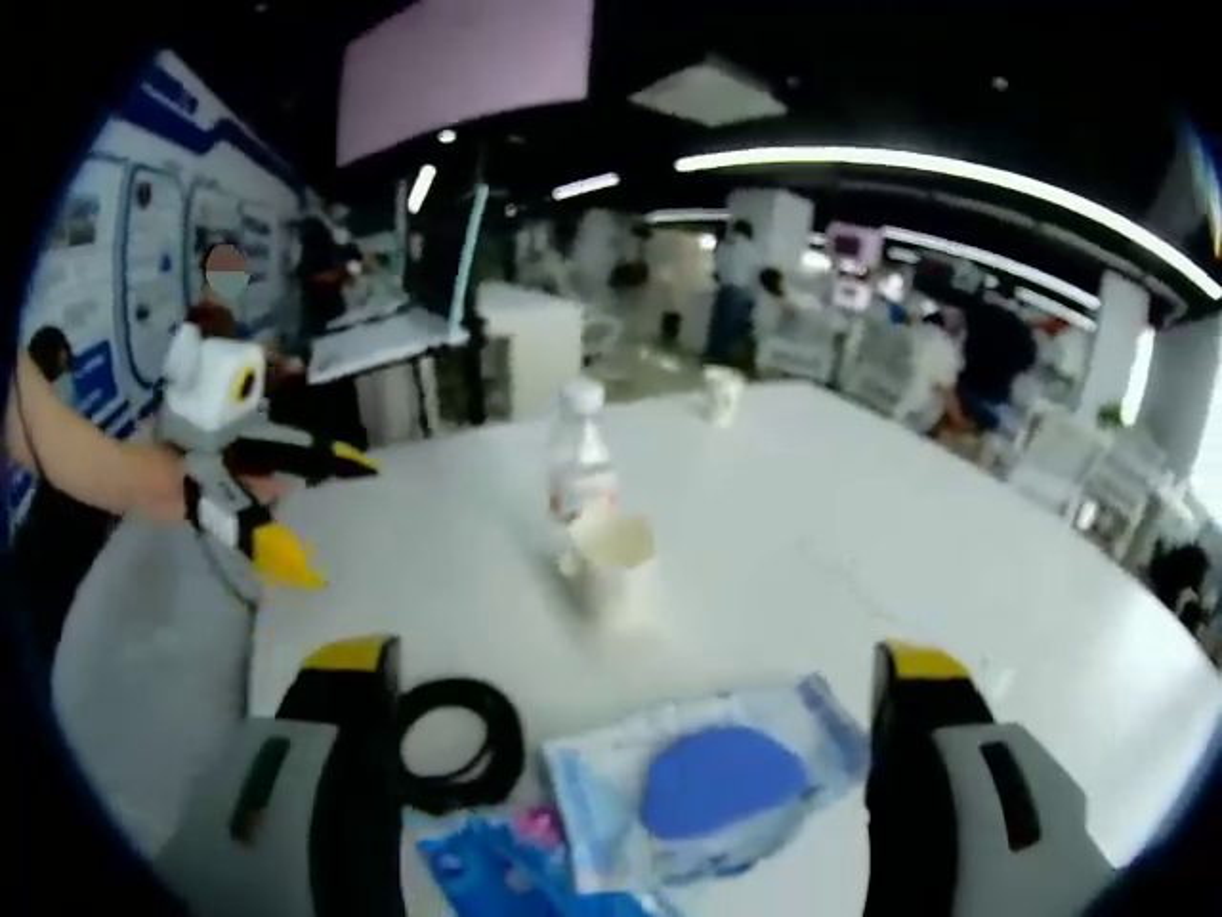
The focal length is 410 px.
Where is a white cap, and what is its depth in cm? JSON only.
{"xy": [583, 396], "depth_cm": 30.0}
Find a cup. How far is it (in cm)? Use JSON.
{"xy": [608, 564], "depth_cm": 28.1}
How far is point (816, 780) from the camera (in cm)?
18.8
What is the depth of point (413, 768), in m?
0.18
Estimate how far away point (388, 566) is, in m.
0.35
